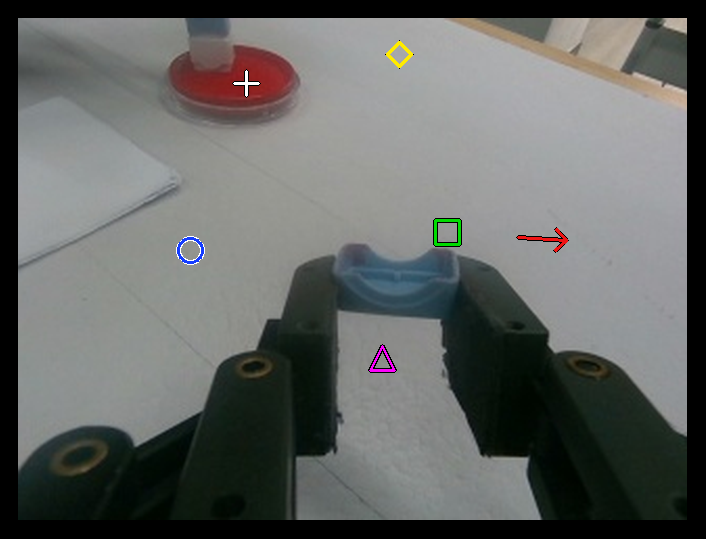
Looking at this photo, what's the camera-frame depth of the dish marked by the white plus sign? 26.9 cm
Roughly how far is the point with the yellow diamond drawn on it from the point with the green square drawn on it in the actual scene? 20.2 cm
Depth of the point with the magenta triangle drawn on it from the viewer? 16.6 cm
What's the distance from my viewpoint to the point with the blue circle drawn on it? 19.0 cm
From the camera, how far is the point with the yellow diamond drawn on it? 35.4 cm
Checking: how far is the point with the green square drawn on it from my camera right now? 21.9 cm
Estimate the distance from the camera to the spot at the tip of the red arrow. 22.6 cm
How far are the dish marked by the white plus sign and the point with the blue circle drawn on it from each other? 13.0 cm
